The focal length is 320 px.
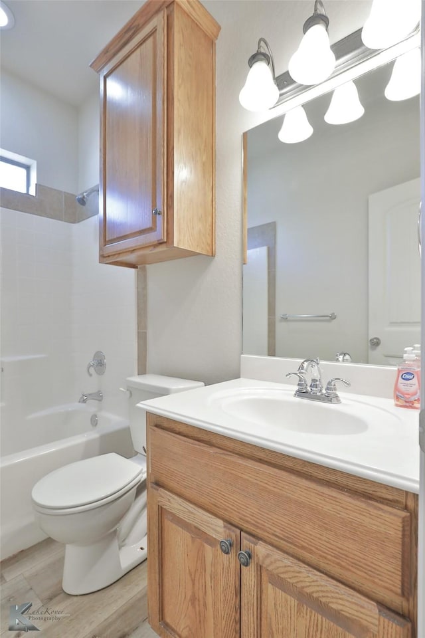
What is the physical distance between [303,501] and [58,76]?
9.27 ft

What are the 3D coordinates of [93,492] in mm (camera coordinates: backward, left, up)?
(-1229, 462, -673)

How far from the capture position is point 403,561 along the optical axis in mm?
507

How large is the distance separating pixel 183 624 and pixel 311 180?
1.48 meters

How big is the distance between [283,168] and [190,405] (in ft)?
3.24

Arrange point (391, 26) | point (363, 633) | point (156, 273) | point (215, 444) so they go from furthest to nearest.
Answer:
point (156, 273) → point (391, 26) → point (215, 444) → point (363, 633)

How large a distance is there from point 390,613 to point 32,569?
5.09ft

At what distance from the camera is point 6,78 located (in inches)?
84.4

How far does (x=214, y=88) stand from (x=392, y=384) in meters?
1.46

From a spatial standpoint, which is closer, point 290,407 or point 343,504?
point 343,504

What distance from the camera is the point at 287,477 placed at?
652 mm

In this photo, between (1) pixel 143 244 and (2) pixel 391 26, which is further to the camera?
(1) pixel 143 244

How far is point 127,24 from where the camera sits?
1.38 metres

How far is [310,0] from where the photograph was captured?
1.17m

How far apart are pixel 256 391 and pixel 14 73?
264cm

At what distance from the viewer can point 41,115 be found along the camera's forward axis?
235 centimetres

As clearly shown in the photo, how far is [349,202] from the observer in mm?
1104

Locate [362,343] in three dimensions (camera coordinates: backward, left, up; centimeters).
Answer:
(-108, -51, -8)

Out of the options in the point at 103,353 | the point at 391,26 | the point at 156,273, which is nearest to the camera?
the point at 391,26

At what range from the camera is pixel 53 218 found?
8.05ft

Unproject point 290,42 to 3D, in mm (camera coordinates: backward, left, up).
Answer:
(-1237, -304, 1079)

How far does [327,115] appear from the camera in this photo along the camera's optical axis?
1.14 meters

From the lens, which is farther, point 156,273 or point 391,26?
point 156,273
